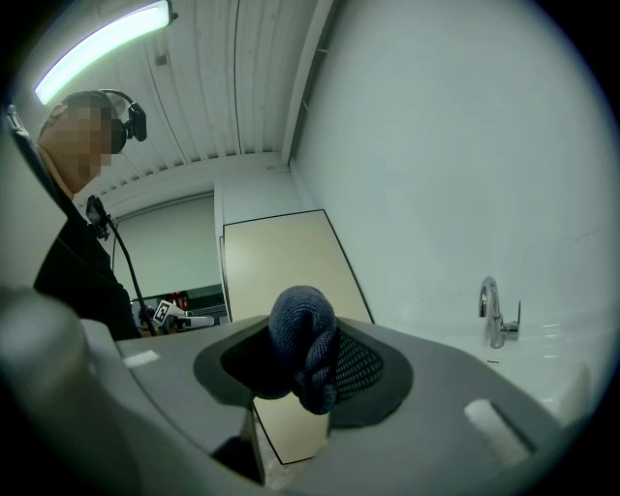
Checking: how far is pixel x=247, y=252 from the bunched dark-blue cloth at x=302, y=348? -> 107 cm
How far back from the bunched dark-blue cloth at x=302, y=348 is pixel x=353, y=303 along the optical axis? -> 90 cm
If I drew a straight line from pixel x=172, y=254 to pixel x=353, y=303, how long would it be? -> 208 cm
